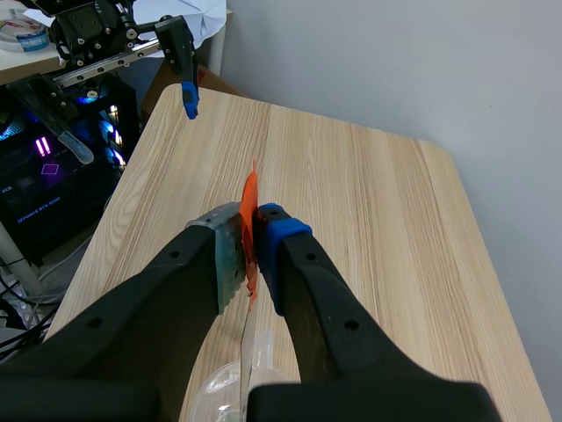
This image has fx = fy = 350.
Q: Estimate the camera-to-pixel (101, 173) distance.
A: 45.2 inches
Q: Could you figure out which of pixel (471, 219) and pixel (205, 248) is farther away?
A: Pixel (471, 219)
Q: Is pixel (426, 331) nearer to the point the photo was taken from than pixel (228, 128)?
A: Yes
